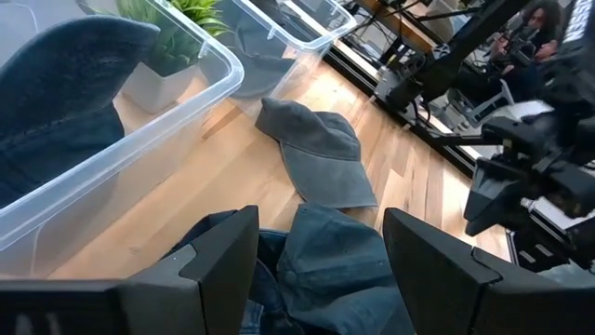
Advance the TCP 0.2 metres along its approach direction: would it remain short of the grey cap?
Yes.
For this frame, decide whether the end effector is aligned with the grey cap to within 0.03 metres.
No.
